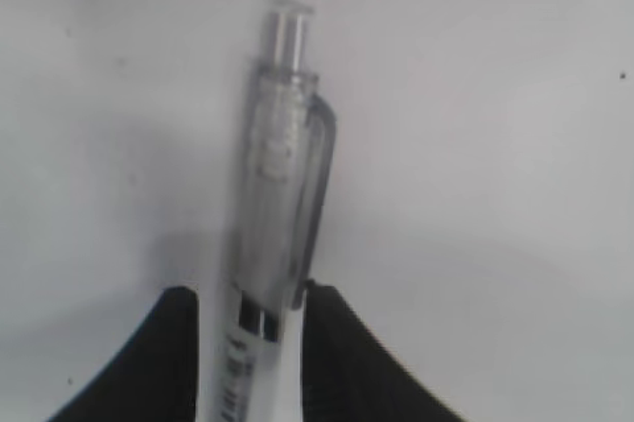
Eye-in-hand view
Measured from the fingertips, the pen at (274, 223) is 0.02m away.
